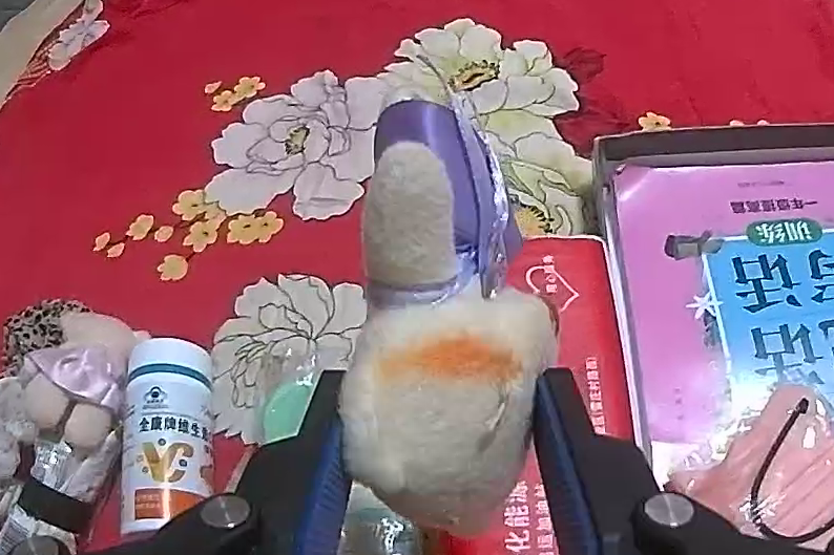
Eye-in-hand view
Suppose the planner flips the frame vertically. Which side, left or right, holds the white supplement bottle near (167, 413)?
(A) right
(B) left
(B)
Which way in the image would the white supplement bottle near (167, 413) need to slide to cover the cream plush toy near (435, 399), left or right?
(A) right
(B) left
(A)
